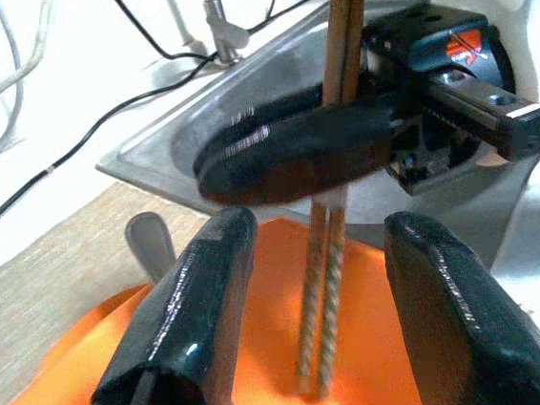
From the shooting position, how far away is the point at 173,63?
55.4cm

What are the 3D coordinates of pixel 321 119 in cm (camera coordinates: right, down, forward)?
(1.6, -2.5, 11.7)

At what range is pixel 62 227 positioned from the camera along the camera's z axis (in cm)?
36.0

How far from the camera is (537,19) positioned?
0.11 metres

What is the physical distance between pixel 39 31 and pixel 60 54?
7.5 centimetres

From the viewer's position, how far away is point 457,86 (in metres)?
0.11

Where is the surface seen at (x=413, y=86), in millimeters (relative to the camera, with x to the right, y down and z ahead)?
(47, -37, 121)

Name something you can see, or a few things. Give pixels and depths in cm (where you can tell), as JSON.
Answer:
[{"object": "chopsticks", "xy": [325, 279], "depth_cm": 15.8}, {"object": "spoon", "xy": [150, 241]}]

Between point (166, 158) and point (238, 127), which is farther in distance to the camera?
point (166, 158)

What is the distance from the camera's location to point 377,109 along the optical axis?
0.389 feet

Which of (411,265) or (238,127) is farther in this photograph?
(238,127)

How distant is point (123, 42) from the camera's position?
503 millimetres

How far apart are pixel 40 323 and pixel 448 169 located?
28.2 cm

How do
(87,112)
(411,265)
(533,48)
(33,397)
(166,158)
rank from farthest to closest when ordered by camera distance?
(87,112), (166,158), (33,397), (533,48), (411,265)

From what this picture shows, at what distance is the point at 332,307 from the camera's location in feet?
0.52

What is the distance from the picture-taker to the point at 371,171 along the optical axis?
126 mm

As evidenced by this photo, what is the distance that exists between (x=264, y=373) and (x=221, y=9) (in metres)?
0.50

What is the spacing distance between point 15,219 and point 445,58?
41.8cm
